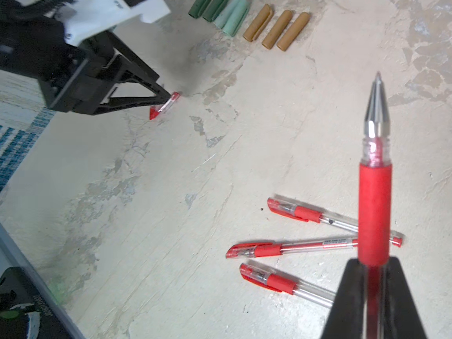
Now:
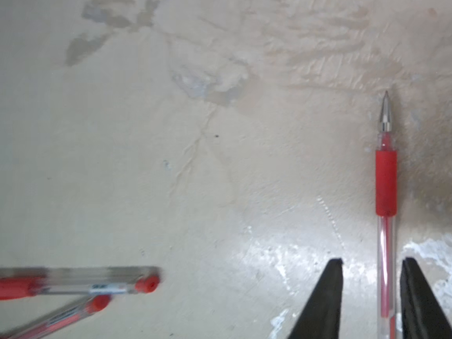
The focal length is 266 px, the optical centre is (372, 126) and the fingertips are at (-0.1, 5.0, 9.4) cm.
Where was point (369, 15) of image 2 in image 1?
out of view
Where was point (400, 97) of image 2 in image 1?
out of view
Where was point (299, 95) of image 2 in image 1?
out of view
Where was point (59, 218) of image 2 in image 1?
[348, 183]
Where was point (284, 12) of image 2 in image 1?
out of view
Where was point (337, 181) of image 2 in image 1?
out of view
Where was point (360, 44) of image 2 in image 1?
out of view
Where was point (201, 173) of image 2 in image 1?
out of view
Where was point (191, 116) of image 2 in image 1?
out of view
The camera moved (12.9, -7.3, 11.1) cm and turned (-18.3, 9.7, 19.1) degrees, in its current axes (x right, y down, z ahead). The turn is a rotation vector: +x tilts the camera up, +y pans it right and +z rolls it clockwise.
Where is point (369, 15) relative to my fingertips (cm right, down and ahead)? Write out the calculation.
Same point in image 1: out of view, so can't triangulate
Depth ≈ 13.1 cm
Right of the camera ≈ -0.1 cm
Down from the camera ≈ -5.1 cm
From the fingertips = (right, down, depth) − fingertips = (-0.1, -5.1, 13.1) − (-0.1, 5.0, 9.4) = (0.0, -10.1, 3.7) cm
Between the fingers? no
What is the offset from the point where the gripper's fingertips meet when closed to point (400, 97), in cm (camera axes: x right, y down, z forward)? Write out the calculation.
Same point in image 1: out of view, so can't triangulate
Depth ≈ 13.0 cm
Right of the camera = (x − centre x) × depth ÷ focal length = (400 − 372) × 13.0 ÷ 266 = 1.4 cm
Down from the camera = (y − centre y) × depth ÷ focal length = (97 − 126) × 13.0 ÷ 266 = -1.4 cm
From the fingertips = (right, down, depth) − fingertips = (1.4, -1.4, 13.0) − (-0.1, 5.0, 9.4) = (1.5, -6.4, 3.6) cm
Between the fingers? no
